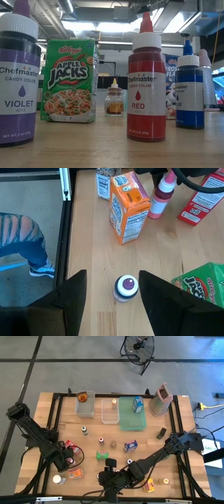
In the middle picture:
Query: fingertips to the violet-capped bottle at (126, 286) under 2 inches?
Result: nope
